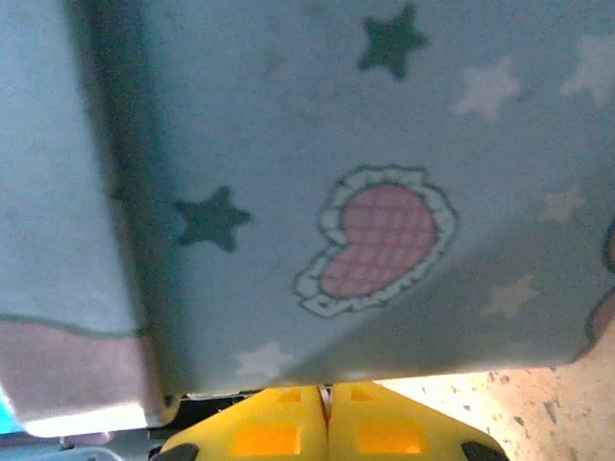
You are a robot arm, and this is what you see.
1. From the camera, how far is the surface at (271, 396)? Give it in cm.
7.9 cm
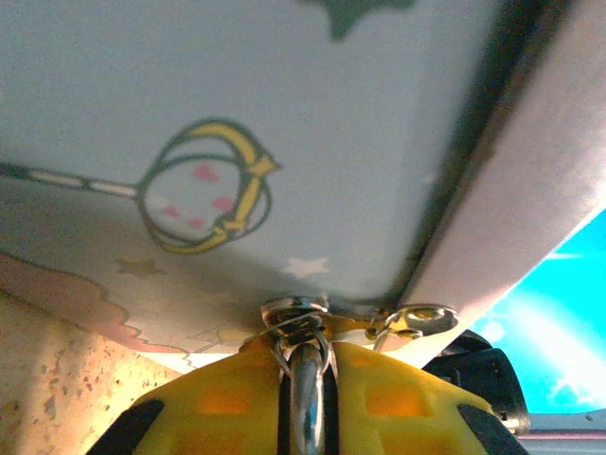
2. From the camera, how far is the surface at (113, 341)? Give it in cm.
9.9 cm
